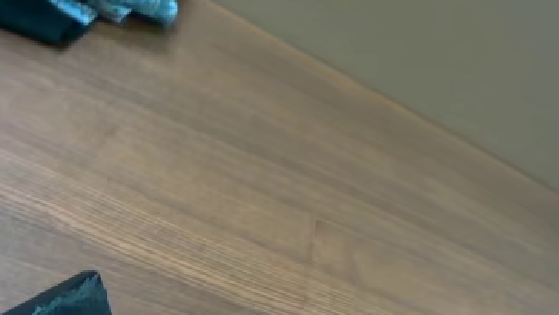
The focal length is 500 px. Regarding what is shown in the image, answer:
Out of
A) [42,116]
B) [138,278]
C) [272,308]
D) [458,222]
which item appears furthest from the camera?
[458,222]

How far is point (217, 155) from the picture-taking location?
1.310 ft

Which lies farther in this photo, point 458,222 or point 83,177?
point 458,222

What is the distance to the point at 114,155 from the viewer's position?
0.352 m

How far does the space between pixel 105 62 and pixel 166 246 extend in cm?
17.9

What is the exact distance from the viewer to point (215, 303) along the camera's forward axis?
306 millimetres

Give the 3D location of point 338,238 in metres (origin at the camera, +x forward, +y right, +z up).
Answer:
(0.395, 0.047, -0.064)

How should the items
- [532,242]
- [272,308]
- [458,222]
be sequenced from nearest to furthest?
[272,308], [458,222], [532,242]

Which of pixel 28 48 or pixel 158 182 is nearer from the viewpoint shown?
pixel 158 182

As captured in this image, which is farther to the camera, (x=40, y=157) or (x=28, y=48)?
(x=28, y=48)

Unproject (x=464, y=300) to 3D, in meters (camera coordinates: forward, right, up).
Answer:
(0.411, 0.156, -0.121)

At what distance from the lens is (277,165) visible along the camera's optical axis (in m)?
0.426

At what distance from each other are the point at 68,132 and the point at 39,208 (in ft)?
0.217

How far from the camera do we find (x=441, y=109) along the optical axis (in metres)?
0.637

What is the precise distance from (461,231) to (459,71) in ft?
0.715

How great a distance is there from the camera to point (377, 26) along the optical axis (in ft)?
1.909

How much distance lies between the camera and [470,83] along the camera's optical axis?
0.605 m

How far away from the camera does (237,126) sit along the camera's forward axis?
438mm

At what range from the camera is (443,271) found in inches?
16.74

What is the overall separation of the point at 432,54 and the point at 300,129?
22.3 centimetres

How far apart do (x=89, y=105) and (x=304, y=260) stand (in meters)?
0.189

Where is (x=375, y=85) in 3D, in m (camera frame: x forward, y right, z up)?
(0.631, 0.124, 0.093)

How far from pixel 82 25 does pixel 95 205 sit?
184 mm
